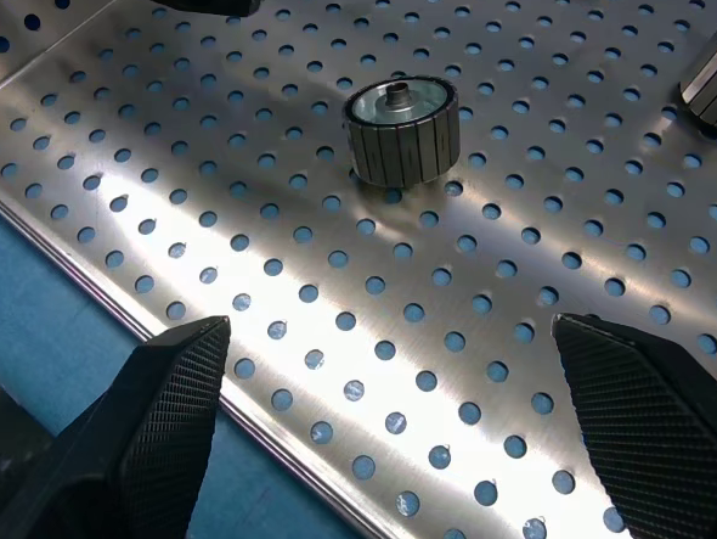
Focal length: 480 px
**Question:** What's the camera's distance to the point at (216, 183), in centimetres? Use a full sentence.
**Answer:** The point at (216, 183) has a depth from the camera of 20.2 centimeters.

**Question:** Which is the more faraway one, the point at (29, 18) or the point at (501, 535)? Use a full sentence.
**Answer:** Between the point at (501, 535) and the point at (29, 18), the one that lies farther from the camera is the point at (29, 18).

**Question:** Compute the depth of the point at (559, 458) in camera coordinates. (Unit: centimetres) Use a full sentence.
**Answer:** The range from the camera to the point at (559, 458) is 15.2 centimeters.

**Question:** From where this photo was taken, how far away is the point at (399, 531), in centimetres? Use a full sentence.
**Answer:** The scene depth at the point at (399, 531) is 14.5 centimeters.

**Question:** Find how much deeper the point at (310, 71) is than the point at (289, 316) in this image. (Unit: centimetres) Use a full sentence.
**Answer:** The extra depth of the point at (310, 71) over the point at (289, 316) is 5.3 centimeters.

